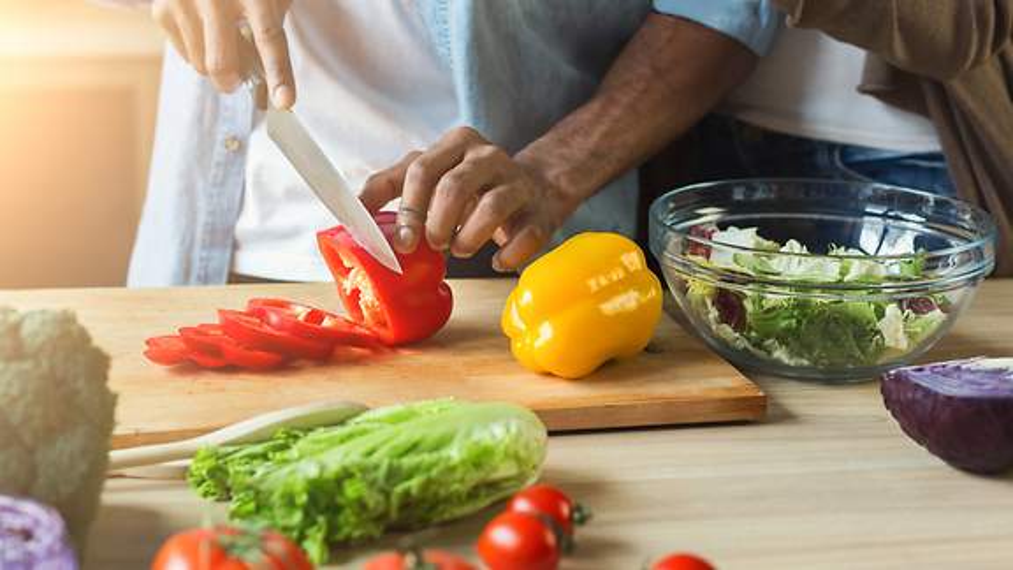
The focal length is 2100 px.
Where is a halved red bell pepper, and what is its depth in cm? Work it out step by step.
Position in the image: (387, 287)
Edge pixels: (317, 234), (444, 324)
Apparent size = √((444 − 317)² + (324 − 234)²) = 156 px
Actual size ≈ 10.2 cm
Depth = focal length × actual size ÷ apparent size = 2100 × 10.2 ÷ 156 = 137.3 cm
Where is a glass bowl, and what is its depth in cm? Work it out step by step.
Position in the image: (818, 271)
Edge pixels: (656, 257), (983, 275)
Apparent size = √((983 − 656)² + (275 − 257)²) = 327 px
Actual size ≈ 20.7 cm
Depth = focal length × actual size ÷ apparent size = 2100 × 20.7 ÷ 327 = 132.9 cm
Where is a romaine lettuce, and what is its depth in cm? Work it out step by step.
Position in the image: (377, 470)
Edge pixels: (201, 495), (546, 442)
Apparent size = √((546 − 201)² + (495 − 442)²) = 349 px
Actual size ≈ 18.1 cm
Depth = focal length × actual size ÷ apparent size = 2100 × 18.1 ÷ 349 = 108.9 cm
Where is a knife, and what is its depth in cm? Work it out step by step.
Position in the image: (320, 173)
Edge pixels: (241, 29), (398, 273)
Apparent size = √((398 − 241)² + (273 − 29)²) = 290 px
Actual size ≈ 18.6 cm
Depth = focal length × actual size ÷ apparent size = 2100 × 18.6 ÷ 290 = 134.7 cm
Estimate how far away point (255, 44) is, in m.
1.42
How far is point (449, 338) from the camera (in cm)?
139.1
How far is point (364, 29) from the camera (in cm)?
163.2
